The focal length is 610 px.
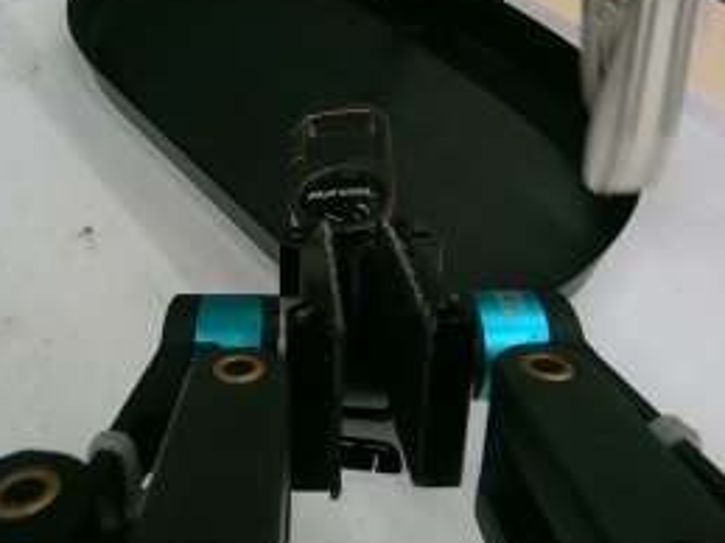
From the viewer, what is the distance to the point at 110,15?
31.9cm

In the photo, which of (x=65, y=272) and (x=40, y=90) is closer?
(x=65, y=272)

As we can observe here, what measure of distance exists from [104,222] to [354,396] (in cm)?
19.3

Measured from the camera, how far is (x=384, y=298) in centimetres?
10.6

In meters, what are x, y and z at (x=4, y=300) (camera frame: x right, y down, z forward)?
(-0.154, 0.013, 0.244)

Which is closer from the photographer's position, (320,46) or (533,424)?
(533,424)

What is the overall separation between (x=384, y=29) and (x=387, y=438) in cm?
24.8

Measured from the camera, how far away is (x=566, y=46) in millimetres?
266

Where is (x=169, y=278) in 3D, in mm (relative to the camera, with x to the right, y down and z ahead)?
(-82, 3, 248)

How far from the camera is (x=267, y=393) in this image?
67 mm

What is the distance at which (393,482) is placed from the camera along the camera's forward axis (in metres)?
0.217

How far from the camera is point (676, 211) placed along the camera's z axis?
10.51 inches

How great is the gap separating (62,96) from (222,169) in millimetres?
103

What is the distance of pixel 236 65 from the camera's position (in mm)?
300

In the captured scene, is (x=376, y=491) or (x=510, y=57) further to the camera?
(x=510, y=57)

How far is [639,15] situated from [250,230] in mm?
151

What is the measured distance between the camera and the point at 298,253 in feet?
0.346

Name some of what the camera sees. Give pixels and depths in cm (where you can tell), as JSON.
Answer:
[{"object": "black tray", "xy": [160, 40], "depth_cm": 30.9}, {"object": "silver tag", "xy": [636, 68]}, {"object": "small dark key fob", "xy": [340, 174], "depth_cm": 13.3}]
